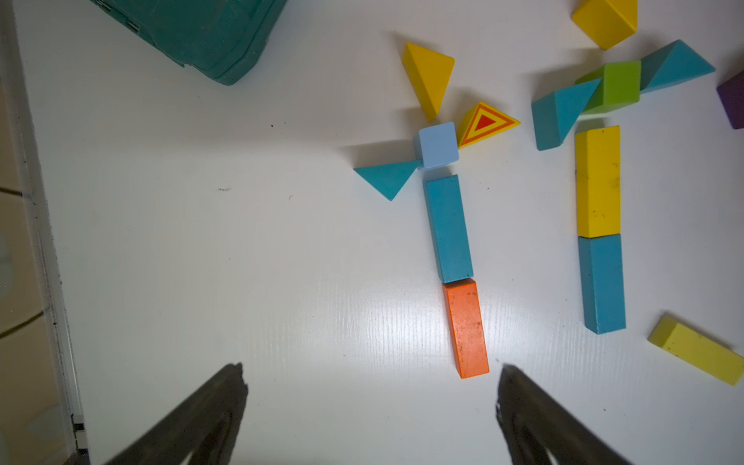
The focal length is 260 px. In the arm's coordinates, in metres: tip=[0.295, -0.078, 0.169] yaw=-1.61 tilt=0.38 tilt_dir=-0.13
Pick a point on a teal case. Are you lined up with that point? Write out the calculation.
Teal case: at (193, 32)
Where the gripper would land: (366, 270)
Offset right in the image ≈ -0.116 m
Offset up in the image ≈ 0.170 m
Image right, in the arm's axes = (cos(yaw), sin(yaw)) = (cos(-1.61), sin(-1.61)) = (-0.039, -0.999)
Image up, in the arm's axes = (-sin(yaw), cos(yaw)) = (0.999, -0.039)
Move = offset right · image right + offset up · image up = -0.116 · (-0.039, -0.999) + 0.170 · (0.999, -0.039) = (0.174, 0.109) m
New position = tip + move = (0.295, -0.078) + (0.174, 0.109) = (0.469, 0.031) m
Distance to move = √(0.174² + 0.109²) = 0.205 m
Lined up (within 0.02 m)? 0.205 ≥ 0.02, so no
